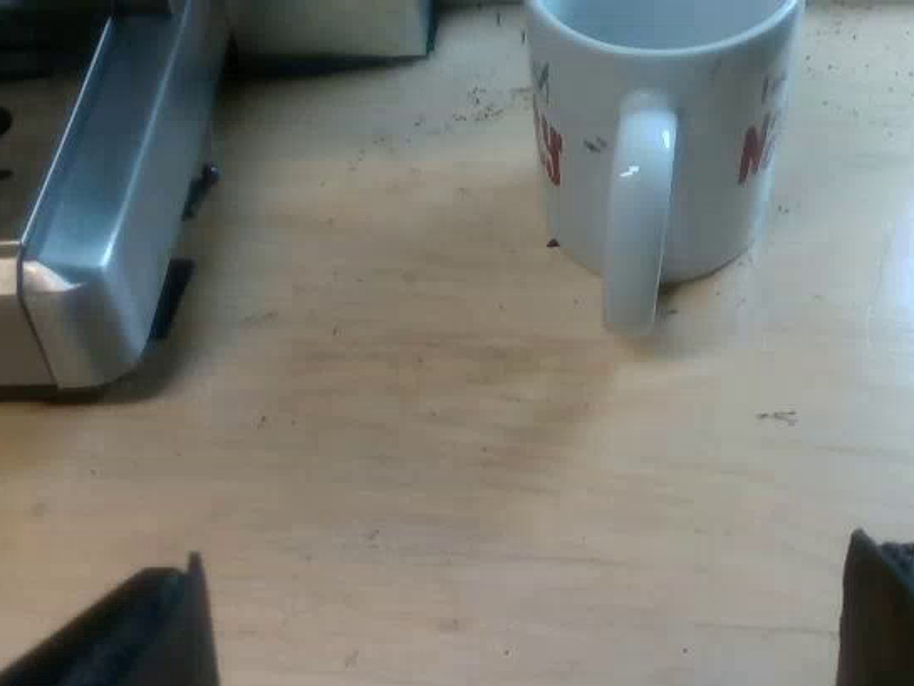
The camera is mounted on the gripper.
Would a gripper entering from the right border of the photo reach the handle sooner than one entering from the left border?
yes

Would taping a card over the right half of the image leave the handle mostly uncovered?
no

